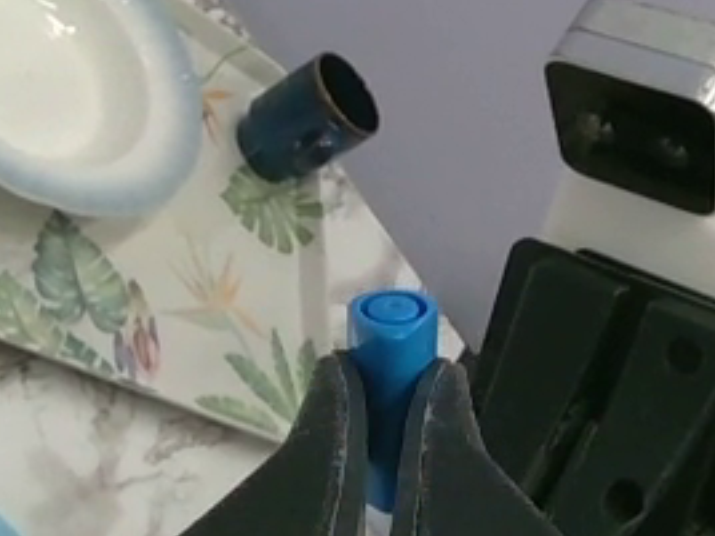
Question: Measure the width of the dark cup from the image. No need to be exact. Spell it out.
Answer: Six centimetres

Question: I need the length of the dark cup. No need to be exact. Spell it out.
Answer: Nine centimetres

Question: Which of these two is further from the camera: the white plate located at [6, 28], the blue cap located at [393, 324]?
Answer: The white plate

